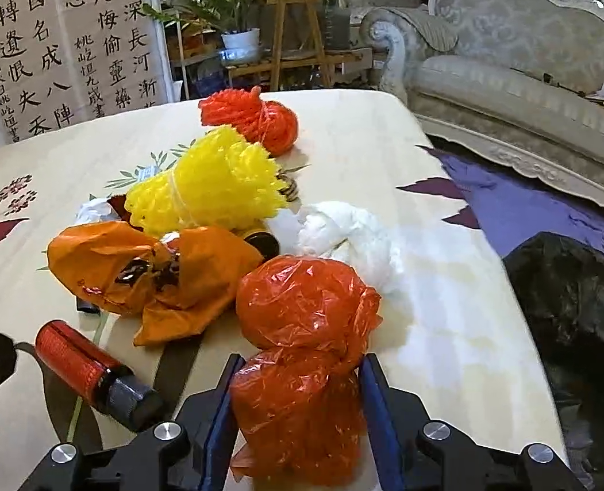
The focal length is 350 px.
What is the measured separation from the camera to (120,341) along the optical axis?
152 millimetres

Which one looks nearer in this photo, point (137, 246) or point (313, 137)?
point (137, 246)

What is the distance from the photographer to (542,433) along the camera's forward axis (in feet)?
0.343

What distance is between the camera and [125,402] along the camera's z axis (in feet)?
0.359

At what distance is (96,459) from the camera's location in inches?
2.46

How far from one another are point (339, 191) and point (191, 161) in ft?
0.379

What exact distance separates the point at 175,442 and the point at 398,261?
0.145m

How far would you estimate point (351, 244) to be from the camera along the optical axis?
0.449ft

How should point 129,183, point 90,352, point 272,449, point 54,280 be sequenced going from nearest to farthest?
point 272,449
point 90,352
point 54,280
point 129,183

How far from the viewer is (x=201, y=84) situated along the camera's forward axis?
58.08 inches

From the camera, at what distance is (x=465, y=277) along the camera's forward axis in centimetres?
17.2

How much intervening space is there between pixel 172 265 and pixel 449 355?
4.77 inches

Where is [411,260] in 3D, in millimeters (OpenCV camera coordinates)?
(58, 8, 184)

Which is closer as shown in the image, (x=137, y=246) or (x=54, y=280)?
(x=137, y=246)

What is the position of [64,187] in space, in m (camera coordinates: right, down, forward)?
(-0.230, -0.061, 0.286)

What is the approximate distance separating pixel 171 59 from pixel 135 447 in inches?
61.11

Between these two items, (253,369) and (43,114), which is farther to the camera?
(43,114)

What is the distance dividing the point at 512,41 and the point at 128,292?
7.383 feet

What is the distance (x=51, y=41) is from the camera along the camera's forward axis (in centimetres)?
73.3

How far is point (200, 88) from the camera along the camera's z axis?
1482mm

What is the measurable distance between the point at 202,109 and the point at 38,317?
18.6 centimetres

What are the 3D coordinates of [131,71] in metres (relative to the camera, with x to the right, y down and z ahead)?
(-0.575, -0.606, 1.009)

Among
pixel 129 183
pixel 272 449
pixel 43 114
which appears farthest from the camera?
pixel 43 114
